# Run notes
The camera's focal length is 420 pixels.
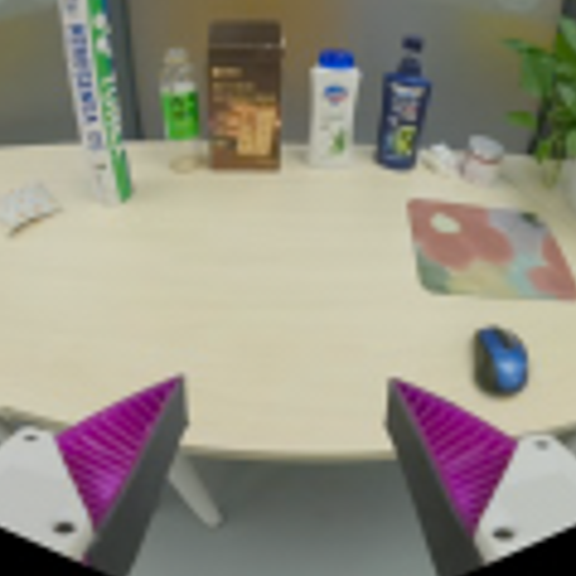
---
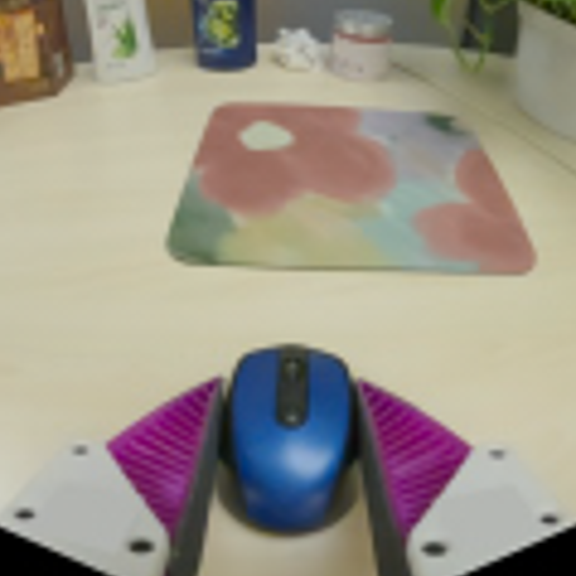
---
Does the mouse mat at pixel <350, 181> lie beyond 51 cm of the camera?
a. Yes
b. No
b
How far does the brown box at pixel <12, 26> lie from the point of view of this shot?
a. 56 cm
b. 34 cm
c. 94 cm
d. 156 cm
b
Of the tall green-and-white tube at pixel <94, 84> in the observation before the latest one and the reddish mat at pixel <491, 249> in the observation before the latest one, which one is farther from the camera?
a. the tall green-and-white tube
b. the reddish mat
b
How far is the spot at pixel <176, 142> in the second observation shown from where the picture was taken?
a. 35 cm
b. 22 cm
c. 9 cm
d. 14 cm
a
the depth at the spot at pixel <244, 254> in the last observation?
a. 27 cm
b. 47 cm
a
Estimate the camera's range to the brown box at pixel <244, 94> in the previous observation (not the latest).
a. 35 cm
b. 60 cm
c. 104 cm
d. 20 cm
b
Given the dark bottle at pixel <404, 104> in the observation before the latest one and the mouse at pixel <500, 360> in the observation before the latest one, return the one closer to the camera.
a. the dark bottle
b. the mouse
b
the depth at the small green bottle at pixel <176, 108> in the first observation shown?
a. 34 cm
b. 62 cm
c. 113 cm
b
